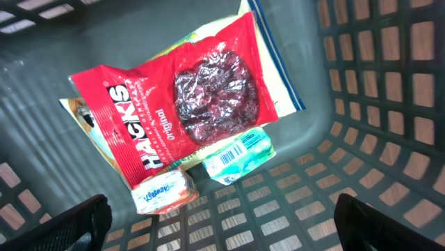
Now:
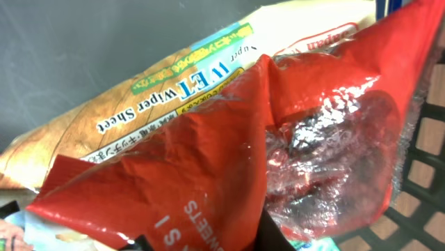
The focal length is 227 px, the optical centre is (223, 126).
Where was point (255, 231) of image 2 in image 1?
on the gripper
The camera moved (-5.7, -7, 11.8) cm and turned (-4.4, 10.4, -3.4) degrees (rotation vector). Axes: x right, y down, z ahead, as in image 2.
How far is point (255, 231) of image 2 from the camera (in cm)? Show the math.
Match in image 1: it moves with the camera, so can't triangulate
Depth by eye ≈ 6.6 cm
